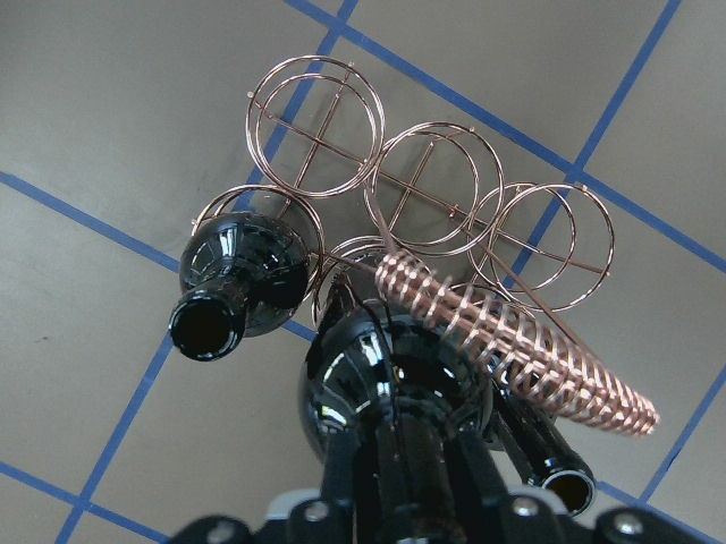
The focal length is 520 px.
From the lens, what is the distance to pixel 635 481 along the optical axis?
0.513 m

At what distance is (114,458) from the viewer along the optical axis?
0.473 metres

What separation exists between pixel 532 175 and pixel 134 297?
0.360 meters

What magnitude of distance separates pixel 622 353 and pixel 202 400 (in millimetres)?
388

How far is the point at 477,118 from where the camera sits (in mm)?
444

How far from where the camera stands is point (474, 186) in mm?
451

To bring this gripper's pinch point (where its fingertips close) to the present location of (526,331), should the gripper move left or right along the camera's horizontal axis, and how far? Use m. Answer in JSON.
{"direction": "right", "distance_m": 0.039}

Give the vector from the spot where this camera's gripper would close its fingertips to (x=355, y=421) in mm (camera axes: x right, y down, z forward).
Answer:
(-16, -9, 14)

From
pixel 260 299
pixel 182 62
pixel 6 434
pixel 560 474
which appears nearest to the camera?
pixel 560 474

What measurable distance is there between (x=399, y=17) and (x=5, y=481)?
53.4cm

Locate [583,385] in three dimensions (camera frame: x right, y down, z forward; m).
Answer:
(0.061, 0.034, 0.151)

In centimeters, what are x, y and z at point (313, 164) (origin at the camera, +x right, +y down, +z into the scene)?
(-4.7, -8.7, 44.1)

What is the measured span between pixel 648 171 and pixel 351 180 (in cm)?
26.3

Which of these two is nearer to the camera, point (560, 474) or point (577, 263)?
point (560, 474)

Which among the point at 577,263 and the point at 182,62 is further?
the point at 577,263

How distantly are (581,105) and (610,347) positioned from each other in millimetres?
221

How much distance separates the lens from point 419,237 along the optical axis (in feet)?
1.498

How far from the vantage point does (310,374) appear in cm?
20.2

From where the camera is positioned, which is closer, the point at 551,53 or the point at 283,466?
the point at 551,53

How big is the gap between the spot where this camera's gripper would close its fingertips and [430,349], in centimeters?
4.3

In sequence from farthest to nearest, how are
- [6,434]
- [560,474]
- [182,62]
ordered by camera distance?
[6,434]
[182,62]
[560,474]

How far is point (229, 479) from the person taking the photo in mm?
484

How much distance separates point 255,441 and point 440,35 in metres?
0.389

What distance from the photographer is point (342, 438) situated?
0.483 ft

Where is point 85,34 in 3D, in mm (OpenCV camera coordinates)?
(-225, -186, 412)

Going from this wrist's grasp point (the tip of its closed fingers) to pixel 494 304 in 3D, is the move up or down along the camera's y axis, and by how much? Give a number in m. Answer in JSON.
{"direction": "up", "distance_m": 0.048}

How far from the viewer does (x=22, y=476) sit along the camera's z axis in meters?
0.470
